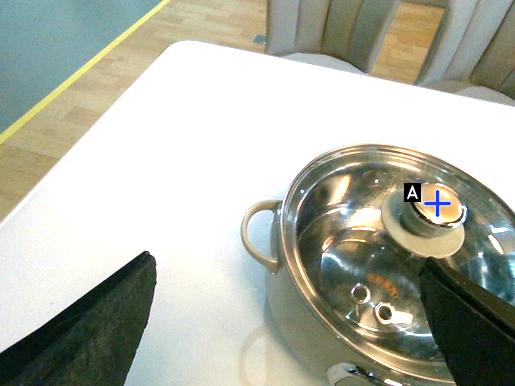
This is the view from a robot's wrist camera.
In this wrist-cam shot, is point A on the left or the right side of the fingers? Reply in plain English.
My answer: right.

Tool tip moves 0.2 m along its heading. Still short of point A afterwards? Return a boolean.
false

